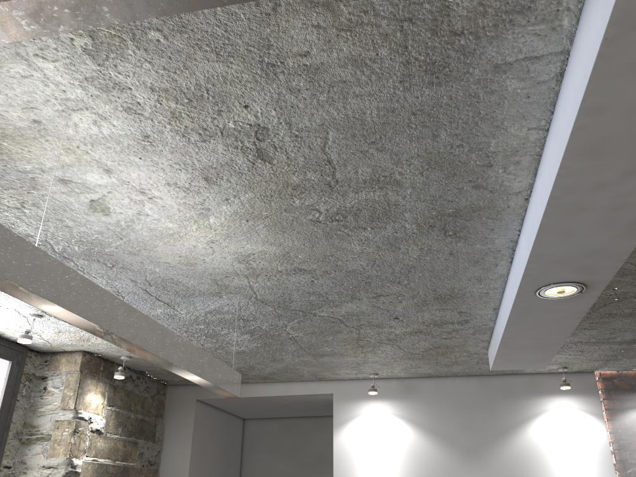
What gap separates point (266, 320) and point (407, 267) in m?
1.11

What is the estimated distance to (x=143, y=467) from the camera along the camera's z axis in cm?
462

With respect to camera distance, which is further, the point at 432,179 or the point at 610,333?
the point at 610,333

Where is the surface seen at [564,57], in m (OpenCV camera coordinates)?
(0.60, -0.44, 1.33)

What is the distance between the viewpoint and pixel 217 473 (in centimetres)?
545

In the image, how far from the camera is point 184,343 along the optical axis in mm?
2143

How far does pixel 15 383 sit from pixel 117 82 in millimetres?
3159

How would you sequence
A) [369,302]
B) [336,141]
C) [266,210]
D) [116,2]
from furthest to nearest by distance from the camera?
[369,302] > [266,210] > [336,141] > [116,2]

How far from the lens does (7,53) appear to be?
4.40ft

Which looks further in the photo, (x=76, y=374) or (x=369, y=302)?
(x=76, y=374)

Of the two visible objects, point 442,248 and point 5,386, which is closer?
point 442,248

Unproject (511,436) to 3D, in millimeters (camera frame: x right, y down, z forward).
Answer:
(1558, 1598, 4435)

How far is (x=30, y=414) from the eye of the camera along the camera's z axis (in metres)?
3.89

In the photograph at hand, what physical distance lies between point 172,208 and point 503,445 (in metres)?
3.59

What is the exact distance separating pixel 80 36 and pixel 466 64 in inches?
36.4

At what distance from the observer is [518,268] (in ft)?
7.63

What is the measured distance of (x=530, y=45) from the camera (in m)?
1.30

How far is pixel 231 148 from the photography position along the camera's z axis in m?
1.69

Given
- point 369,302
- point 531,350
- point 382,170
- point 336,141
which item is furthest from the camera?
point 531,350

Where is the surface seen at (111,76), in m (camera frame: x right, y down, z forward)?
(-0.53, -0.41, 1.41)

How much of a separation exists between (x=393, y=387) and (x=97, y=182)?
3.56 m

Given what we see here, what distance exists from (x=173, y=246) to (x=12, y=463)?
248 centimetres

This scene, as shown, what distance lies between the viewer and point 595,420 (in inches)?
172
